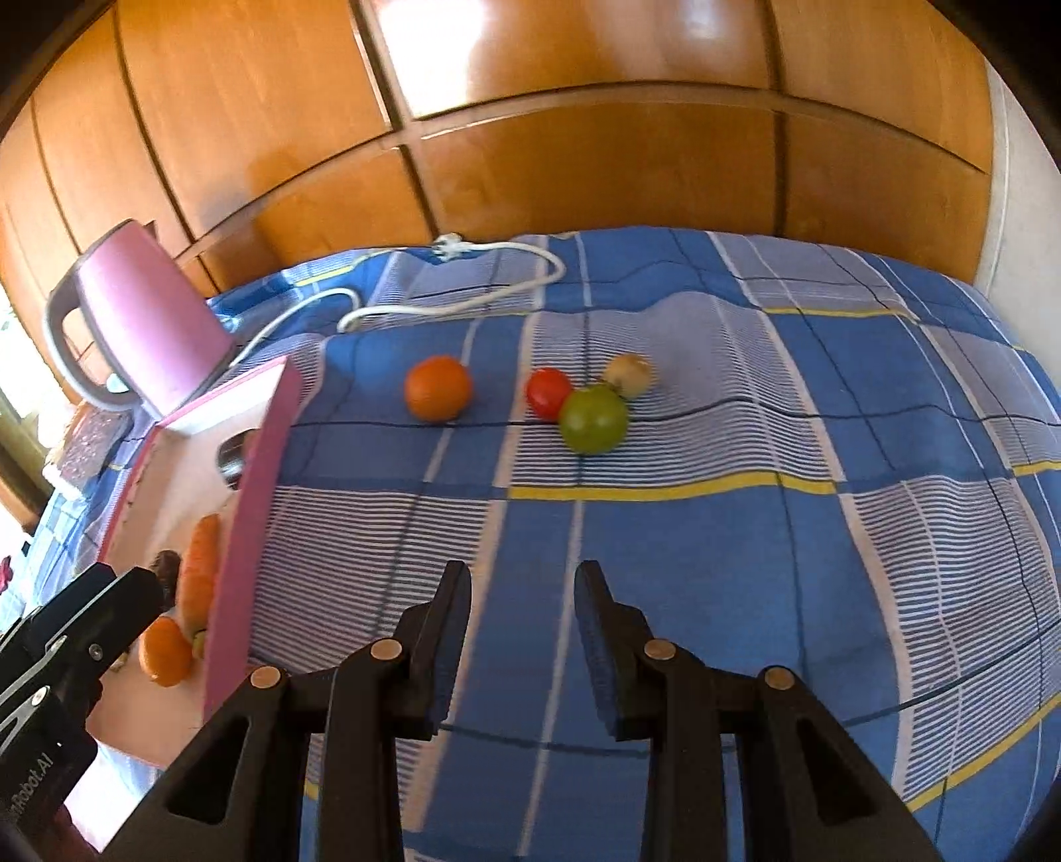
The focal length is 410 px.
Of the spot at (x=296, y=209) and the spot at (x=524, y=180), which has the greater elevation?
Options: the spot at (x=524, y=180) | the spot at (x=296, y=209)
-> the spot at (x=296, y=209)
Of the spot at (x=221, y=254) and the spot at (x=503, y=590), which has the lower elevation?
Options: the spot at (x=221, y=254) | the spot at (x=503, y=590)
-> the spot at (x=503, y=590)
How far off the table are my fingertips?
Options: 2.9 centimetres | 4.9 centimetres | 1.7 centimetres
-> 2.9 centimetres
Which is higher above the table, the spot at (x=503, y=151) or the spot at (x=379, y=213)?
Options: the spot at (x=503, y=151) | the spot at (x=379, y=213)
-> the spot at (x=503, y=151)
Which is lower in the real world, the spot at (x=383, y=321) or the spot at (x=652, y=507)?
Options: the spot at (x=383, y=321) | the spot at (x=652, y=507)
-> the spot at (x=652, y=507)
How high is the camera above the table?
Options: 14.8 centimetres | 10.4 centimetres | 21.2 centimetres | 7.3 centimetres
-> 14.8 centimetres
